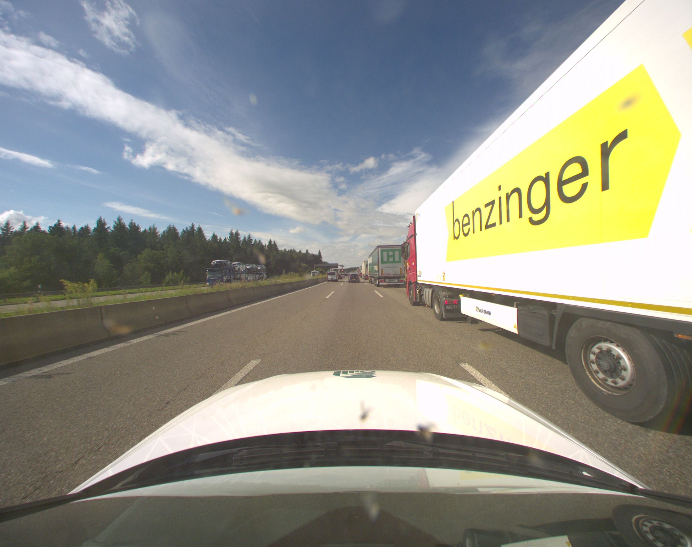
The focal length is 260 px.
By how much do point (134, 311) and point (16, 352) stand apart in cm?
296

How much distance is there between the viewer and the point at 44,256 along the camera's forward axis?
5503 cm

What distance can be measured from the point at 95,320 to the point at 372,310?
27.7 feet

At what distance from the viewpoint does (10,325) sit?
16.7 feet

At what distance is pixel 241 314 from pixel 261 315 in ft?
3.24

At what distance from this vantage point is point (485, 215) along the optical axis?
4.97 m

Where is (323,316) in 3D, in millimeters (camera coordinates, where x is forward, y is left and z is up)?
(9329, 994, -1589)

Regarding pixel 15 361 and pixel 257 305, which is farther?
pixel 257 305

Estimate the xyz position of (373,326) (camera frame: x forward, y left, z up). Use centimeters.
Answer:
(736, -63, -153)

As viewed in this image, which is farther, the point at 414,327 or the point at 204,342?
the point at 414,327

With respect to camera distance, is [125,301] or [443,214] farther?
[125,301]

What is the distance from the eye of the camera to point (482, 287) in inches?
208

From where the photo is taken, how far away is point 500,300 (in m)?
6.14

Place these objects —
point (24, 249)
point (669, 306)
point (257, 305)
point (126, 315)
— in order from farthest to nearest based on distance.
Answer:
point (24, 249)
point (257, 305)
point (126, 315)
point (669, 306)

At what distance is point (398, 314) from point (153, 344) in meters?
7.10

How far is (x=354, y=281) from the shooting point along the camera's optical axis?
1594 inches

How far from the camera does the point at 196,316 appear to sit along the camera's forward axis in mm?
10238

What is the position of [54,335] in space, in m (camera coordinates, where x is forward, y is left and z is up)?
(5.74, 6.57, -1.40)

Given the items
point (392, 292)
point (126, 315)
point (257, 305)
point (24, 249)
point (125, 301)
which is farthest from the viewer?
point (24, 249)

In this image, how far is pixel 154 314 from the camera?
8636 mm

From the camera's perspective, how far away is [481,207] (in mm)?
5100

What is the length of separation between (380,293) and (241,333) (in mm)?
13314

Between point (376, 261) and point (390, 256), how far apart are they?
140cm
